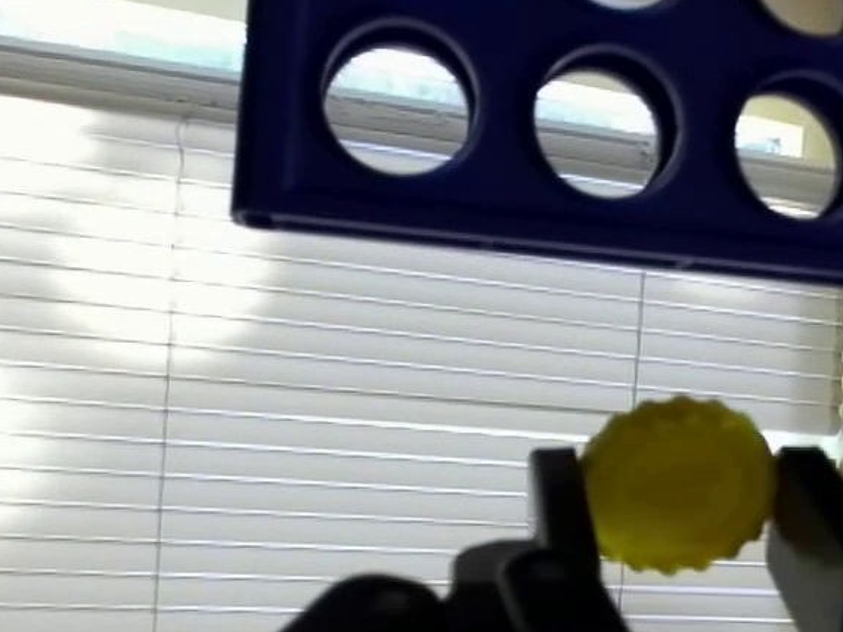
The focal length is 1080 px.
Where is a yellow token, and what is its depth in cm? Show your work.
Pixel: (675, 464)
Endpoints: (666, 400), (695, 569)
Size in the image = sqrt((695 - 666)^2 + (569 - 400)^2) = 171 px
Physical size ≈ 2.6 cm
Distance from the camera = focal length * physical size / size in the image = 1080 * 2.6 / 171 = 16.4 cm
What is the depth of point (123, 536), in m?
0.694
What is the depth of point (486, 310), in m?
0.770
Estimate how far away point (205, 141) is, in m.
0.719
